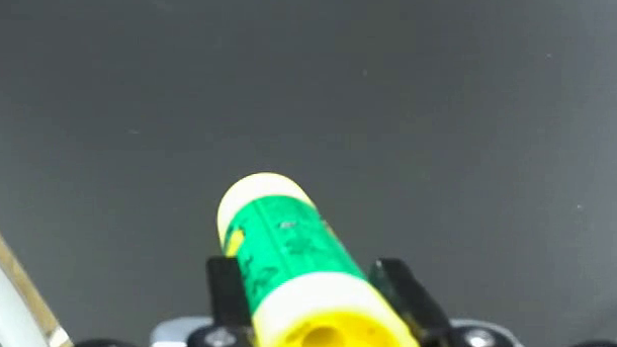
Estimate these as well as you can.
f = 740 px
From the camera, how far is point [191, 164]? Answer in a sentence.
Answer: That's 16.9 inches.
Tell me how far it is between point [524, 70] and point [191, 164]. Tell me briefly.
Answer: Around 7.1 inches, point to point.
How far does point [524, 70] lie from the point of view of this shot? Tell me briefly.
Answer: 15.8 inches from the camera.
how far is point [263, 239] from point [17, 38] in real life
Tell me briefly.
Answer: 11.7 inches
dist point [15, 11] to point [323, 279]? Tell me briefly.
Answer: approx 12.7 inches
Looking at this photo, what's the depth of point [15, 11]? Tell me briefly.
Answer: Roughly 15.8 inches.
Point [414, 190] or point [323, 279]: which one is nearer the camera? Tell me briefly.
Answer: Should be point [323, 279].
